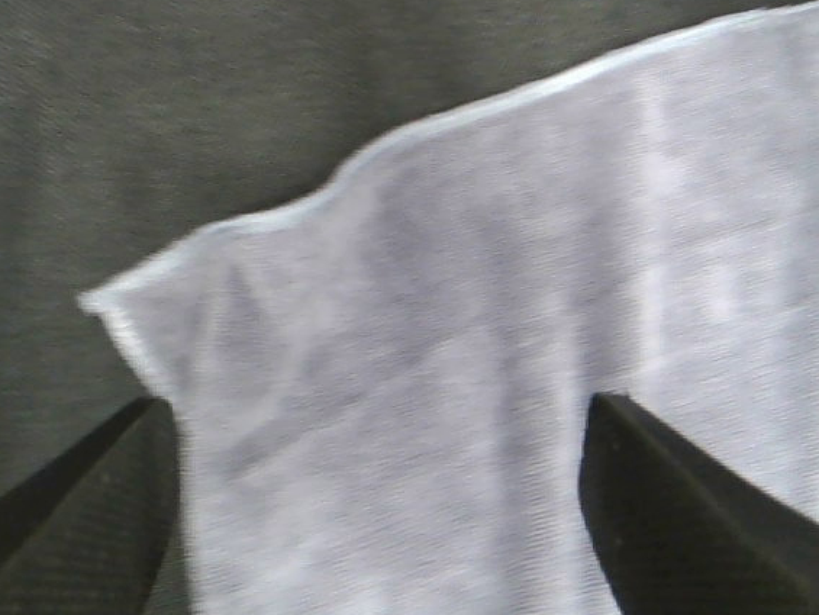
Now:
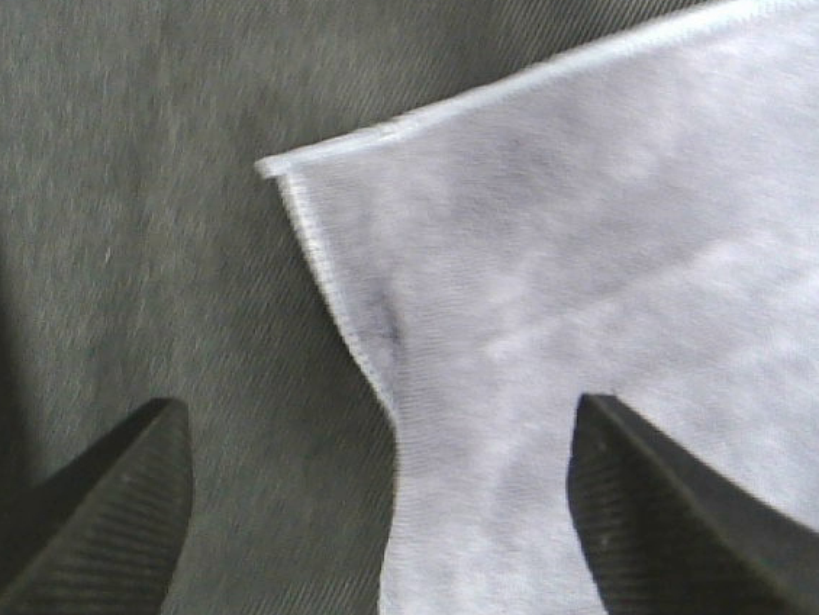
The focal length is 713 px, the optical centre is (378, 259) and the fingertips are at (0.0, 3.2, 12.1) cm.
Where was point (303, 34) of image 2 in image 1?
[194, 95]
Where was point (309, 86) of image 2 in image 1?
[199, 146]
